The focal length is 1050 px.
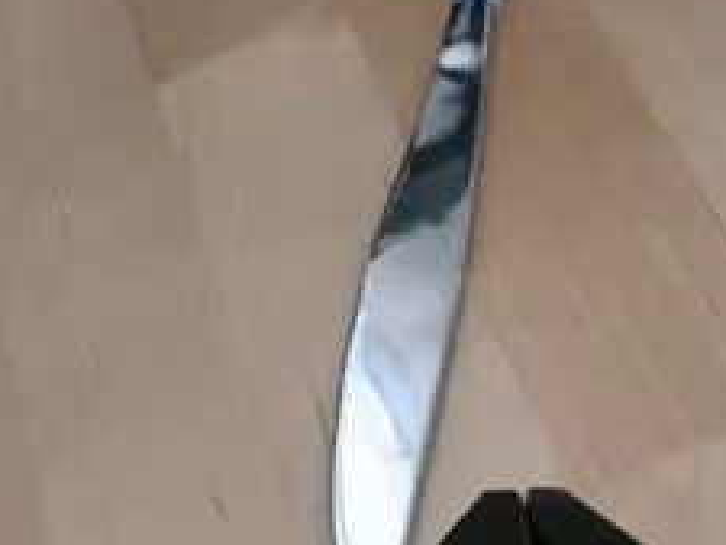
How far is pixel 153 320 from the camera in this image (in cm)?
21.5

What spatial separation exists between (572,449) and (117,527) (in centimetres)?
8.5

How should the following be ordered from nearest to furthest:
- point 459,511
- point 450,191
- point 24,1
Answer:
point 459,511
point 450,191
point 24,1

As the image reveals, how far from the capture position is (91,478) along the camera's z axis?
0.200 meters

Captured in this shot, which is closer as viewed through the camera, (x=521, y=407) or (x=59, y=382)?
(x=521, y=407)

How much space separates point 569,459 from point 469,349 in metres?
0.028

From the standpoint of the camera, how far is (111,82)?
251 mm

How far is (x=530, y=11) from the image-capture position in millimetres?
228

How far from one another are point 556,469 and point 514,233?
0.048 m

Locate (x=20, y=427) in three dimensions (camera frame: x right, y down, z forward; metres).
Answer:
(-0.069, 0.032, 0.211)

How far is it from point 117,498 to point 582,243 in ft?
0.329

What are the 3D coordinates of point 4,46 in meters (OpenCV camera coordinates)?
(-0.089, -0.055, 0.267)

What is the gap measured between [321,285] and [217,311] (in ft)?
0.072

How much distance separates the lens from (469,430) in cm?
18.5

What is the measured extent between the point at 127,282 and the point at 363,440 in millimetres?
65

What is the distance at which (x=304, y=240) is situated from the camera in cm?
21.5

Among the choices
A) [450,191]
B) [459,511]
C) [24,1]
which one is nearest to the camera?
[459,511]

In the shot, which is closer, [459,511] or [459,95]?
[459,511]

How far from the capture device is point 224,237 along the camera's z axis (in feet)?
0.724

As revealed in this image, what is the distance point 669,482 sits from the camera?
0.560 ft

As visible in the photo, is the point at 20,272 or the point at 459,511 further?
the point at 20,272

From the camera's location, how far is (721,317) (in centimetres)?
18.2

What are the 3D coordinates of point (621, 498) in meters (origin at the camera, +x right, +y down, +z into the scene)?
(0.043, 0.038, 0.171)
